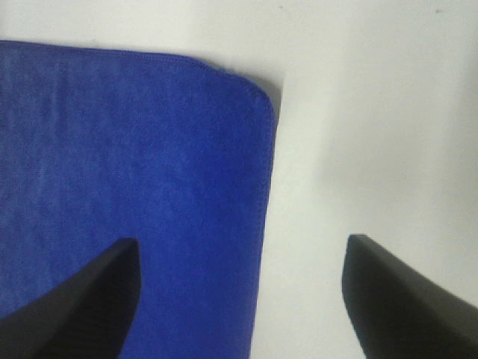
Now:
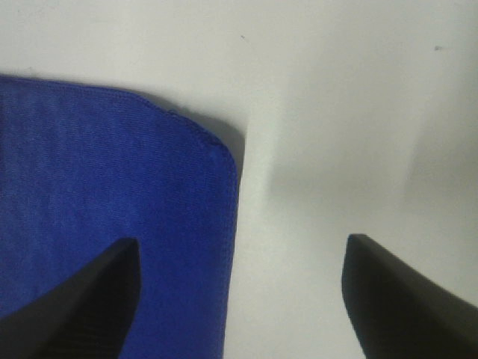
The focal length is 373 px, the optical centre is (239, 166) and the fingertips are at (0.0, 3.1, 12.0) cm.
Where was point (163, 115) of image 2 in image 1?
[213, 74]
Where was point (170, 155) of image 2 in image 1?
[217, 108]
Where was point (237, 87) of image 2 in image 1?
[276, 48]
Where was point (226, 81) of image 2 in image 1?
[267, 44]
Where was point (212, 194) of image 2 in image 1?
[253, 140]
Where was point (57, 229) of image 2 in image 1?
[115, 178]
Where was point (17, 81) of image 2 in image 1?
[82, 51]
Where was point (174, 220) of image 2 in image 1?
[220, 163]
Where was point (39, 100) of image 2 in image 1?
[102, 67]
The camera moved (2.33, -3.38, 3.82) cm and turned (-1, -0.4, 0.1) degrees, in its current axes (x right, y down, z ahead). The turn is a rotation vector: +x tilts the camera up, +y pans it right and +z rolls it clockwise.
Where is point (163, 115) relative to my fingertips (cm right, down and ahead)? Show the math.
Match in image 1: (213, 74)
Lens distortion: small
Without the rotation = (213, 74) rotated by (1, 0.4, -0.1) degrees = (215, 67)
Parallax in x = 215 - 163 = 52 px
Pixels from centre = 215 - 239 = -24 px
Depth = (focal length * move right - pixels from centre * move ahead) / parallax = (373 * 2.33 - (-24) * 3.82) / 52 = (869.09 - (-91.68)) / 52 = 960.77 / 52 = 18.5 cm
Right of the camera = (x - centre x) * depth / focal length = (163 - 239) * 18.5 / 373 = -3.8 cm
Down from the camera = (y - centre y) * depth / focal length = (115 - 166) * 18.5 / 373 = -2.5 cm
Offset = (right, down, depth) - fingertips = (-3.8, -2.5, 18.5) - (0.0, 3.1, 12.0) = (-3.8, -5.6, 6.5) cm
Is that point where the fingertips would close? no
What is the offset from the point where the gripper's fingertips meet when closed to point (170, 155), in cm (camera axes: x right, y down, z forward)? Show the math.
Match in image 1: (217, 108)
Lens distortion: small
Without the rotation = (217, 108) rotated by (1, 0.4, -0.1) degrees = (219, 101)
Parallax in y = 101 - 155 = -54 px
Pixels from centre = 101 - 166 = -65 px
Depth = (focal length * move down - pixels from centre * move ahead) / parallax = (373 * (-3.38) - (-65) * 3.82) / (-54) = (-1260.74 - (-248.3)) / (-54) = -1012.44 / (-54) = 18.7 cm
Right of the camera = (x - centre x) * depth / focal length = (170 - 239) * 18.7 / 373 = -3.5 cm
Down from the camera = (y - centre y) * depth / focal length = (155 - 166) * 18.7 / 373 = -0.6 cm
Offset = (right, down, depth) - fingertips = (-3.5, -0.6, 18.7) - (0.0, 3.1, 12.0) = (-3.5, -3.7, 6.7) cm
Is that point where the fingertips would close? no
